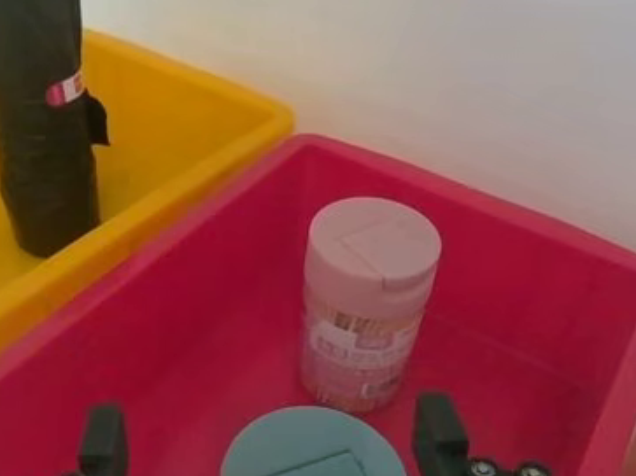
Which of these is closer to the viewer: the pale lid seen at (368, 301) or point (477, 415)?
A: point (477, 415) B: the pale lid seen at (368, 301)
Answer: B
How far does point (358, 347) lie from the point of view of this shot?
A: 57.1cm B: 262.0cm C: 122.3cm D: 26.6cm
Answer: D
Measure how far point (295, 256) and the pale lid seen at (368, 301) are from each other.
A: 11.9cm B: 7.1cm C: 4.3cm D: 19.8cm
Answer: A
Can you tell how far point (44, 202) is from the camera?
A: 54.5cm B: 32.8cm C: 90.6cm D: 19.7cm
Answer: B
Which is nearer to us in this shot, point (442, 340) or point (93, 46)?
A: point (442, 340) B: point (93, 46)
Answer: A
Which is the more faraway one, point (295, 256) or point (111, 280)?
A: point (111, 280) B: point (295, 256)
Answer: B
